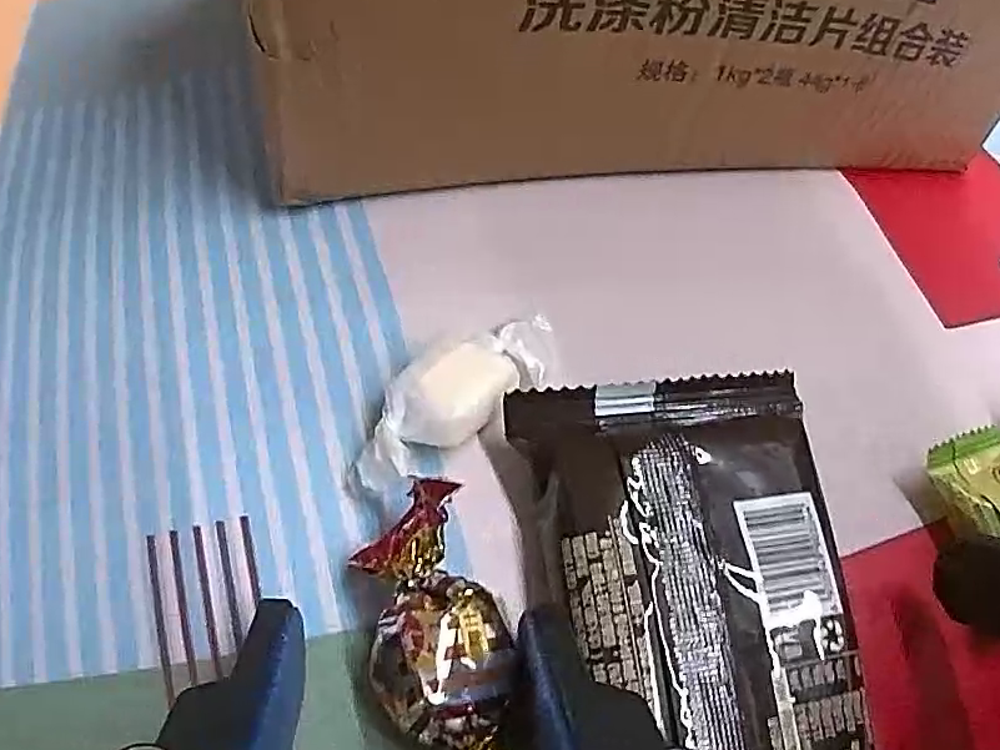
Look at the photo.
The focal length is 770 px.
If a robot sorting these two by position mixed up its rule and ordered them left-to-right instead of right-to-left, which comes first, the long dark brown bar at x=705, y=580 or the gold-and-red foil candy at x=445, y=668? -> the gold-and-red foil candy
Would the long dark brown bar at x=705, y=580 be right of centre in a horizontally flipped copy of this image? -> no
